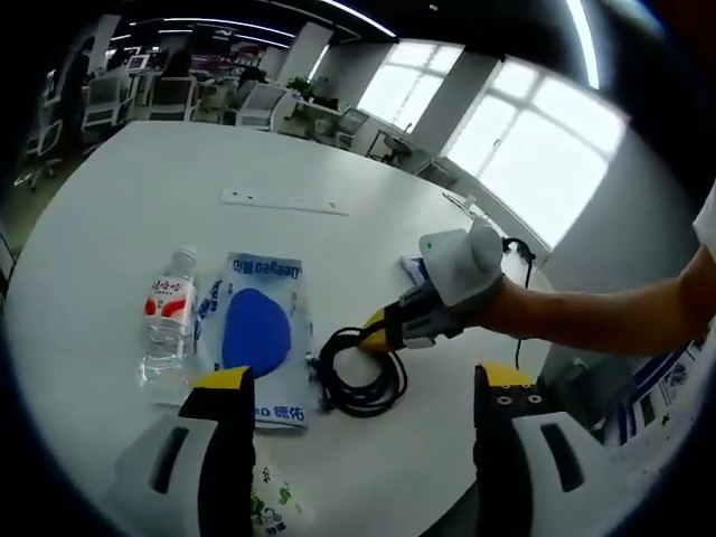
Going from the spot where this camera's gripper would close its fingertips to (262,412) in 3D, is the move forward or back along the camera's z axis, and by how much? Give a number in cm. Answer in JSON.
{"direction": "forward", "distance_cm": 4.0}

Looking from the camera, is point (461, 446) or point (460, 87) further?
point (460, 87)

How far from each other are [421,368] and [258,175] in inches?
20.96

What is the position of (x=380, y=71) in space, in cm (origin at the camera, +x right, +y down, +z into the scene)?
(30.7, -371.9, 334.7)

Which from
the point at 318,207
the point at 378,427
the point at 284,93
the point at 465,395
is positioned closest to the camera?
the point at 378,427

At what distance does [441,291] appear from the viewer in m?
0.203

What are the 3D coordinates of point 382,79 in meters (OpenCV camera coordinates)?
(0.318, -3.431, 3.342)

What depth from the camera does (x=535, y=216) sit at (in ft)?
6.087

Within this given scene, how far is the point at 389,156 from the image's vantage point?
2.911m

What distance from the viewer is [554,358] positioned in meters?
1.565

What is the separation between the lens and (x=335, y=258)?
1.324ft

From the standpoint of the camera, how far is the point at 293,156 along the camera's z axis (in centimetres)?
69.7

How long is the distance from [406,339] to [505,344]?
37.2 cm

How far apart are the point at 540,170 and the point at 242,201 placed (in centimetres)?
255.2

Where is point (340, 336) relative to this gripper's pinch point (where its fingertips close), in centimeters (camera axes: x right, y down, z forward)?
(-2.8, 3.7, 16.1)

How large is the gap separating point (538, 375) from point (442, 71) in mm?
3784

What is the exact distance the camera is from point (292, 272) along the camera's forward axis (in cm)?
30.1

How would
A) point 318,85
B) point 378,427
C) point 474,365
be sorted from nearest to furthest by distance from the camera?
point 378,427, point 474,365, point 318,85

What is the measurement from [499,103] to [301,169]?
2.709 m

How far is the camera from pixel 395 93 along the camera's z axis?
315.0cm

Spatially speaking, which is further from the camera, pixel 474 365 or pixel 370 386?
pixel 474 365

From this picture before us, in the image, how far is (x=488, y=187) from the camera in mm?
2238

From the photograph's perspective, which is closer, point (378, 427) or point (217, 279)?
point (378, 427)

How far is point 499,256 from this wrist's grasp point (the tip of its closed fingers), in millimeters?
136

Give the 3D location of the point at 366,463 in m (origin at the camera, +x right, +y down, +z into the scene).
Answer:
(0.002, 0.201, 0.178)

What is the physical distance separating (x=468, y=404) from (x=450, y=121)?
308.2cm

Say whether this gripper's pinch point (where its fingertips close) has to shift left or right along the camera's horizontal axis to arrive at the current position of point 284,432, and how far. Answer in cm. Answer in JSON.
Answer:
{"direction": "left", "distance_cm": 7.3}
